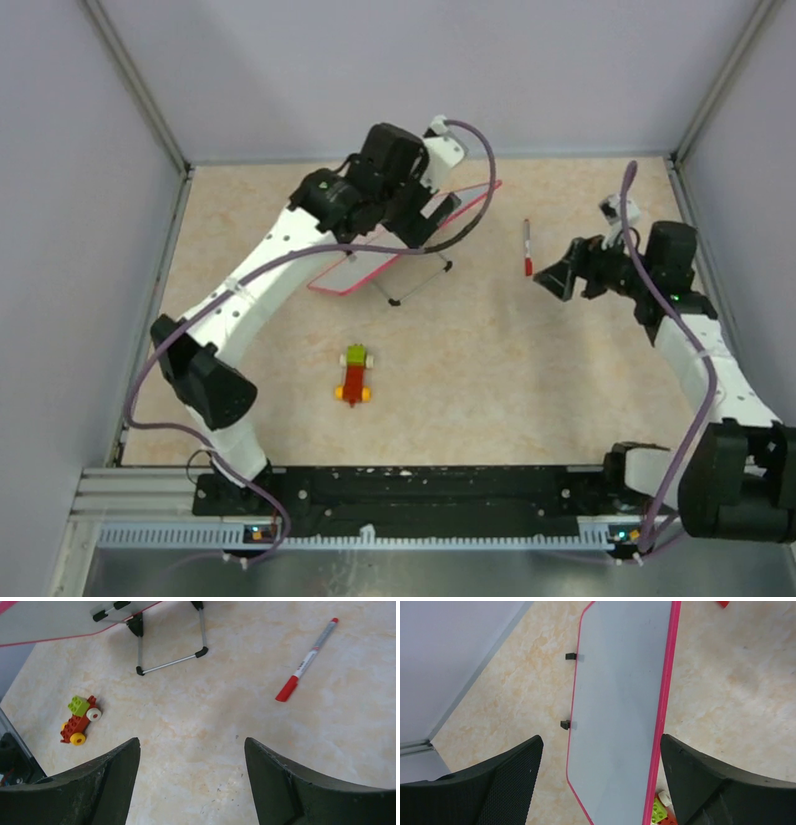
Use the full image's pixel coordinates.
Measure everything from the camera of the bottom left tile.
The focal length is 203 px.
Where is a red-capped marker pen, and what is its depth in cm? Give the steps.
Position in the image: (306, 659)
Edges: (279, 701), (338, 619)
Size in pixels = √((338 - 279)² + (701 - 619)²) = 101 px
Physical size ≈ 14.2 cm
Depth = focal length × physical size / size in pixels = 203 × 14.2 / 101 = 28.5 cm
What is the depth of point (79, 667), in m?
0.519
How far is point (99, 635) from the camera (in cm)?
52.0
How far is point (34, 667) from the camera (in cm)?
61.6
